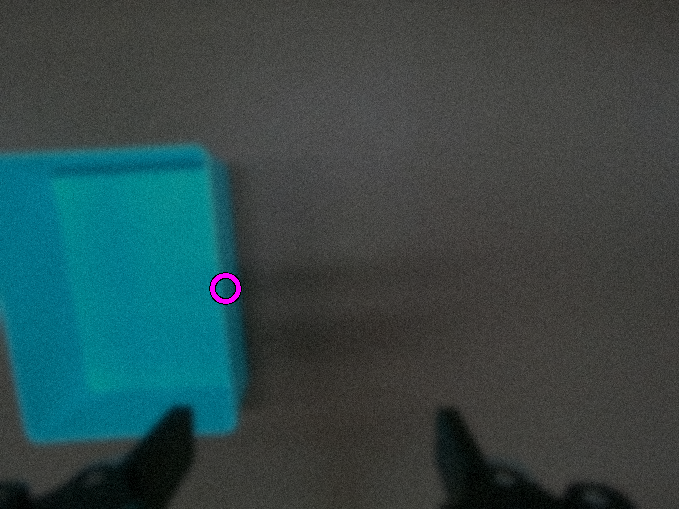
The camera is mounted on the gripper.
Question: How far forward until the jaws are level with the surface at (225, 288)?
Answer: Looks like 0.291 m.

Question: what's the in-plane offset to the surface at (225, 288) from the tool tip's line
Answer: 0.120 m left and 0.005 m up in the tool frame.

